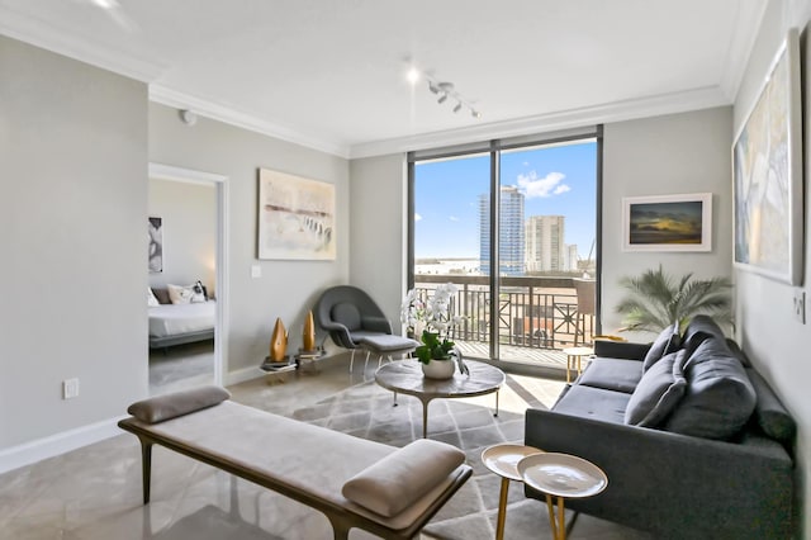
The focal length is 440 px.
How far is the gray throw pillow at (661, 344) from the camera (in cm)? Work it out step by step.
Opposite edges: (678, 322), (644, 372)
True size ~ 40.2 cm
Size in the image = sqrt((678 - 644)**2 + (372 - 322)**2) = 60 px
Distance from the camera = focal length * true size / size in the image = 440 * 40.2 / 60 = 294.8 cm
